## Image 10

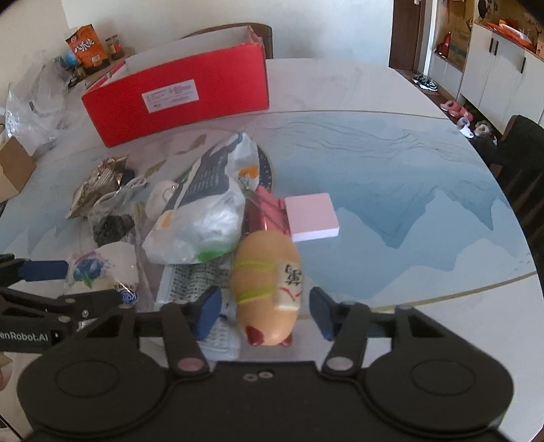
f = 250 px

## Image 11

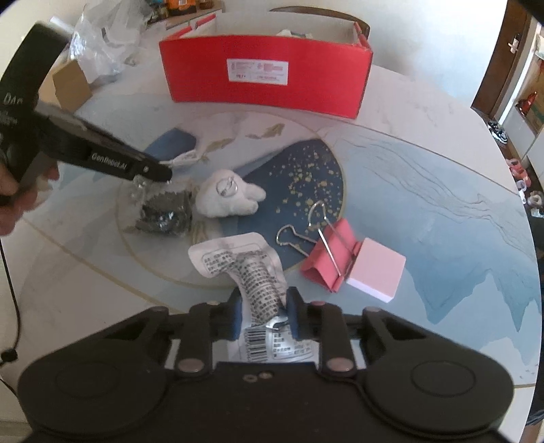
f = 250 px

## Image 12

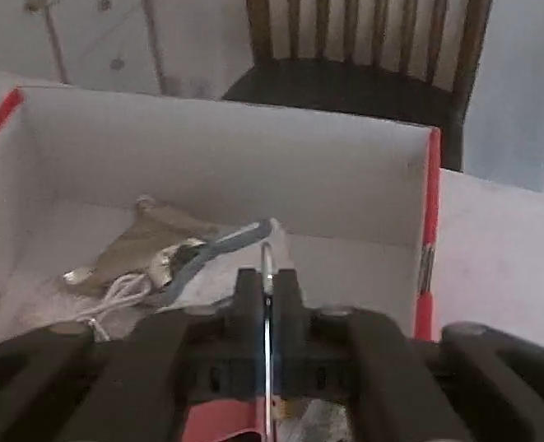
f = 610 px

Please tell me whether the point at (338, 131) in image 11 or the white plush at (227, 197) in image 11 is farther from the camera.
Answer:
the point at (338, 131) in image 11
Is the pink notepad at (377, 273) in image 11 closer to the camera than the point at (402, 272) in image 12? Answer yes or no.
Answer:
yes
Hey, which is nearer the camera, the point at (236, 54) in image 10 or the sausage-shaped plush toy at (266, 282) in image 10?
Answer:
the sausage-shaped plush toy at (266, 282) in image 10
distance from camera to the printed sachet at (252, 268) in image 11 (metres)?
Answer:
~0.14 metres
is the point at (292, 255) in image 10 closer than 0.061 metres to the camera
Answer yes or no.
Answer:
no
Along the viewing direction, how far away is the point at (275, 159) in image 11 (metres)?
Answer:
~0.27 metres
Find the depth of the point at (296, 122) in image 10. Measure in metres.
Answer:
~0.33 metres
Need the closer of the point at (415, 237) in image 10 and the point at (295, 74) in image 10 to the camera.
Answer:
the point at (415, 237) in image 10
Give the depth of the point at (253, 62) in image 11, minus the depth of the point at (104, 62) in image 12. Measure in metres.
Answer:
-0.87 metres
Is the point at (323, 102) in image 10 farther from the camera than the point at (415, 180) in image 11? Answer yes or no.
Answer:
yes
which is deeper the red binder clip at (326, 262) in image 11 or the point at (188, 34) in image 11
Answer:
the point at (188, 34) in image 11
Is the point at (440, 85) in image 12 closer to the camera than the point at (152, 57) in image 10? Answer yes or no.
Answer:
no
